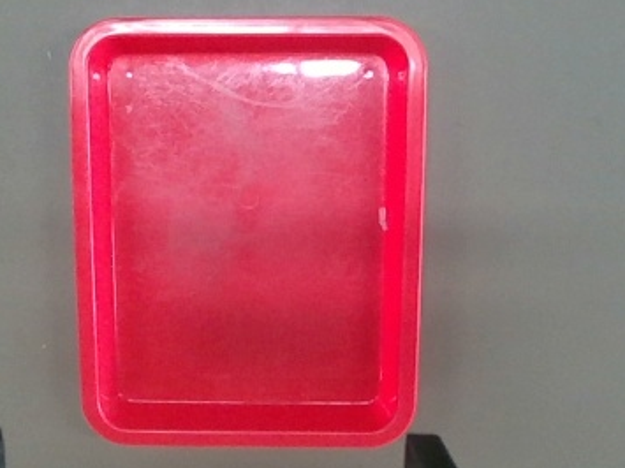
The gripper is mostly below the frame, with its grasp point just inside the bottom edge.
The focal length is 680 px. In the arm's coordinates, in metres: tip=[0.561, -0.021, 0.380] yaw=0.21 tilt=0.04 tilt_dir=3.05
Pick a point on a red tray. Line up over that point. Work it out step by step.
Red tray: pixel (249, 148)
Where the gripper would land: (254, 223)
Gap right in the image ≈ -0.004 m
Gap up in the image ≈ 0.060 m
Image right, in the arm's axes = (cos(yaw), sin(yaw)) = (cos(0.21), sin(0.21)) = (0.978, 0.208)
Image up, in the arm's axes = (-sin(yaw), cos(yaw)) = (-0.208, 0.978)
Move = gap right * image right + gap up * image up = -0.004 * (0.978, 0.208) + 0.060 * (-0.208, 0.978) = (-0.016, 0.058) m
New position = tip + move = (0.561, -0.021) + (-0.016, 0.058) = (0.545, 0.037) m
Distance to move = sqrt((-0.016)^2 + 0.058^2) = 0.060 m
Lined up to begin with (within 0.02 m)? 0.060 >= 0.02, so no
